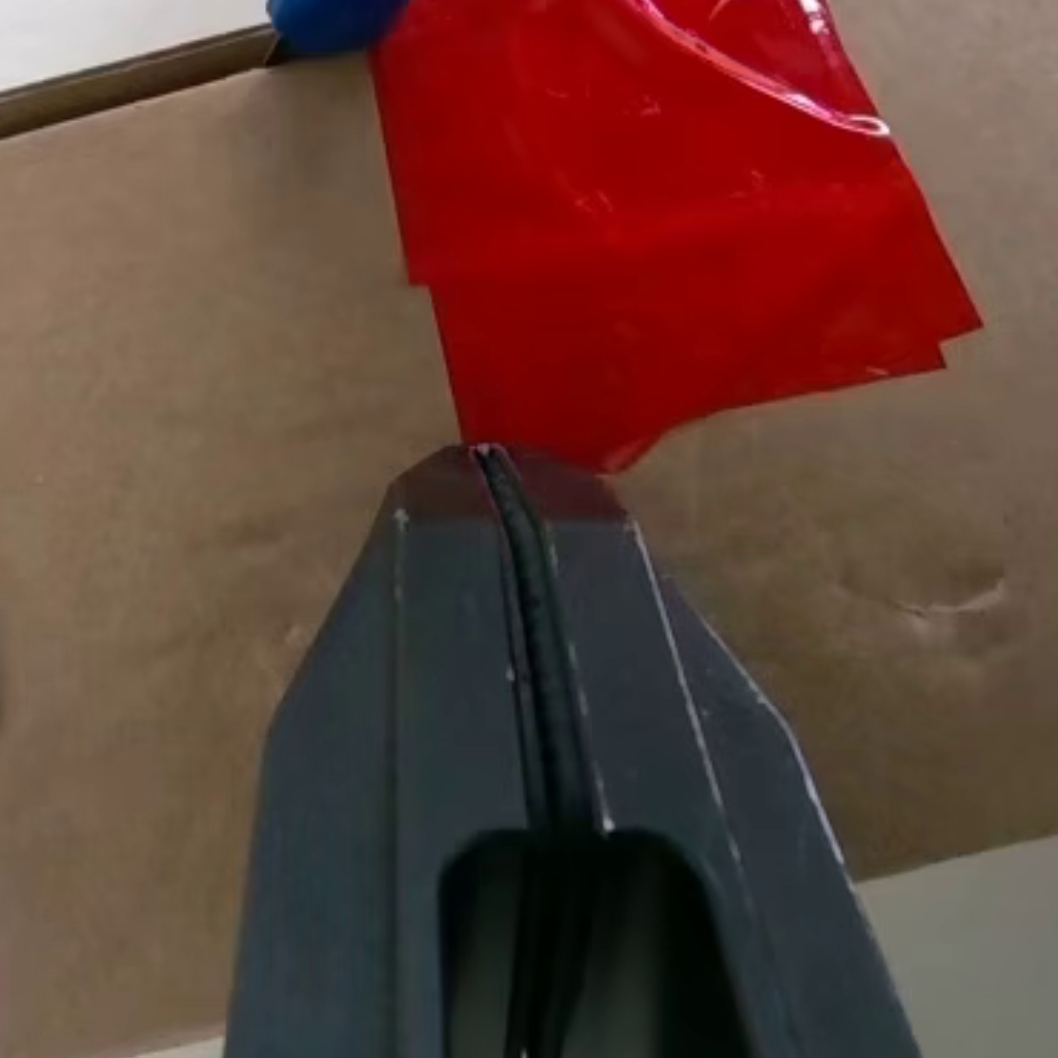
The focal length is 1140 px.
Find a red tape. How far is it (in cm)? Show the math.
Position in the image: (653, 170)
Edges: (406, 266), (875, 109)
Size in pixels = √((875 - 406)² + (266 - 109)²) = 495 px
Physical size ≈ 4.9 cm
Depth = focal length × physical size / size in pixels = 1140 × 4.9 / 495 = 11.3 cm
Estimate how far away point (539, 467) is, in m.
0.088
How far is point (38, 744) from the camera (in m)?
0.098
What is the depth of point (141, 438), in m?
0.107
